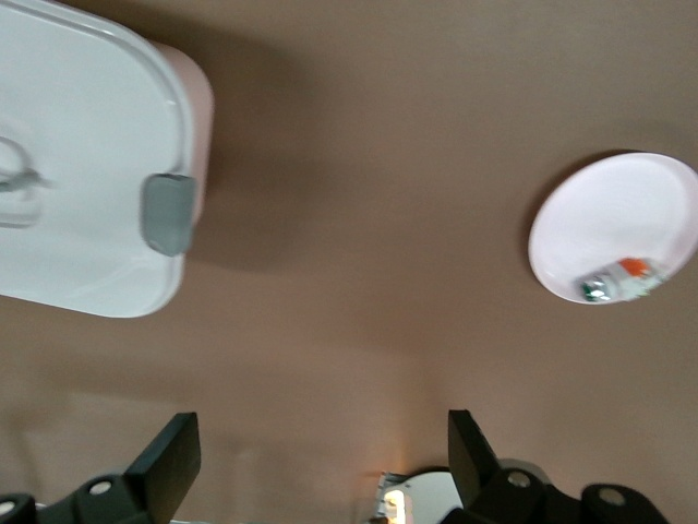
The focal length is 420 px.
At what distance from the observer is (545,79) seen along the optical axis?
0.41 metres

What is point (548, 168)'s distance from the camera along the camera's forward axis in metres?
0.45

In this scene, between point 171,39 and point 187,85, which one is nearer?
point 187,85

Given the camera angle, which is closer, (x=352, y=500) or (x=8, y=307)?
(x=8, y=307)

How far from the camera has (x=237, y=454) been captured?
2.309 ft

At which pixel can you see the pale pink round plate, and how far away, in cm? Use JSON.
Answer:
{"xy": [616, 228], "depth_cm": 48.1}

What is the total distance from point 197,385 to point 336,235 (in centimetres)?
32.8

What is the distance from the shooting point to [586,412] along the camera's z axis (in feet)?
2.07

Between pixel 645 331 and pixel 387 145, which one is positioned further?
pixel 645 331

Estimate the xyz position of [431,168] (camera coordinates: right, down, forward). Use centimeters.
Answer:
(8.6, -10.3, 45.6)

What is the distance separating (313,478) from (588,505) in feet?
2.37

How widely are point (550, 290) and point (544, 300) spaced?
1.6 centimetres

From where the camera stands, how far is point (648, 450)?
2.191 feet

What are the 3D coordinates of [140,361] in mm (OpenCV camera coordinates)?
(-306, 142, 607)

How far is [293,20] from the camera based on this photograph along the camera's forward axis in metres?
0.39

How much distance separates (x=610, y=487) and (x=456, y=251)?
41.8 cm

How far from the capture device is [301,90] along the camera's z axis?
420 millimetres

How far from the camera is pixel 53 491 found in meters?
0.78
